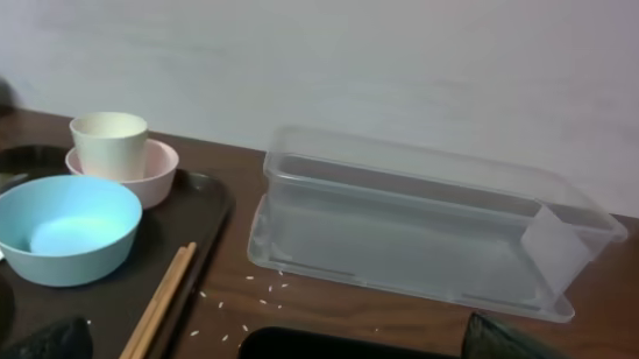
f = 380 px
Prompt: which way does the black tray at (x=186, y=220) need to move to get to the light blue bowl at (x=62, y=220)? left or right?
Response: left

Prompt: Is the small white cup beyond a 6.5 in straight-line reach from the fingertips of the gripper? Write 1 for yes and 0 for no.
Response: 1

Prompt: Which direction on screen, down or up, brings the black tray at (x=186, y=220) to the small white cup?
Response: up

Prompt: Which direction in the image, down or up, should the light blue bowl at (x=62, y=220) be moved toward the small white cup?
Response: up

